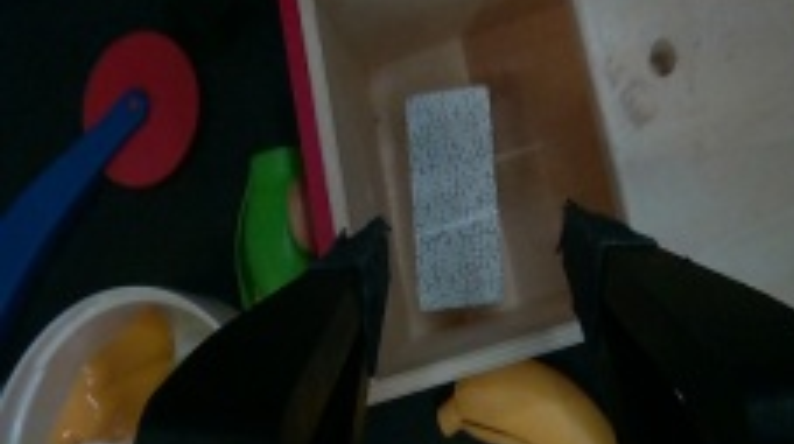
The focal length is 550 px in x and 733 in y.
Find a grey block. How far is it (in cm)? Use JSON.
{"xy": [452, 194], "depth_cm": 24.2}
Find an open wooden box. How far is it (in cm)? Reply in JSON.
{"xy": [547, 106], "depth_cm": 27.9}
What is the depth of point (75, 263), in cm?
27.5
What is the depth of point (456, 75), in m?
0.281
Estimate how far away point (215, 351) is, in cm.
8.4
